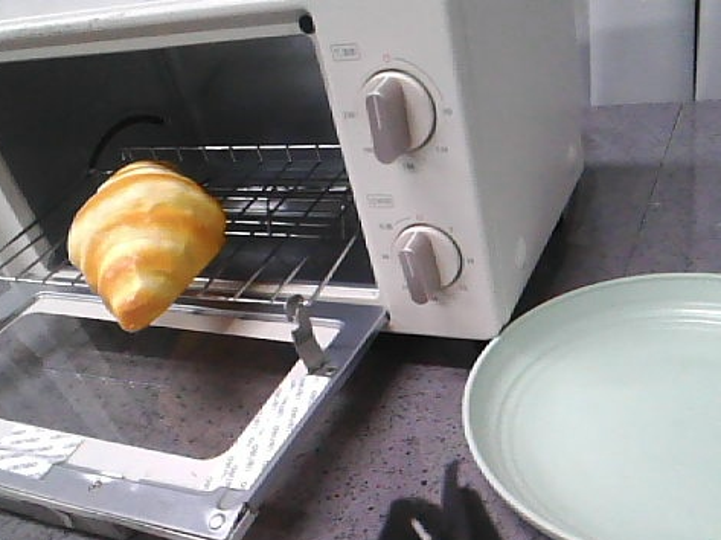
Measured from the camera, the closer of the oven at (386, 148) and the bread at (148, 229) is the oven.
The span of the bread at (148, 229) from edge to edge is 3 inches.
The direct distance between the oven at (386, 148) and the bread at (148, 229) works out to 5 inches.
